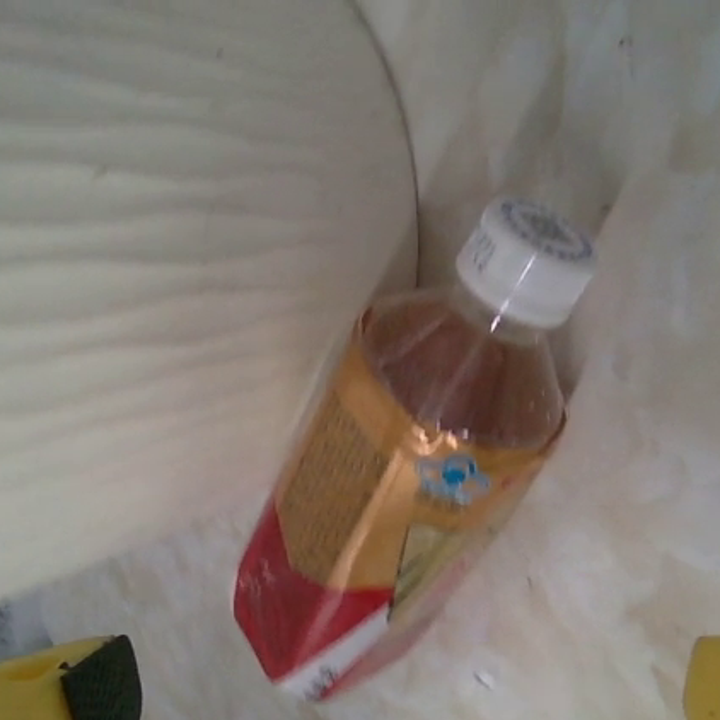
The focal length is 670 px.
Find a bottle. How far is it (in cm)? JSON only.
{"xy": [408, 470], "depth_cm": 16.5}
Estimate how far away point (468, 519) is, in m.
0.179
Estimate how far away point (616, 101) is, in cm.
16.9
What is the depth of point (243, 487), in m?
0.232
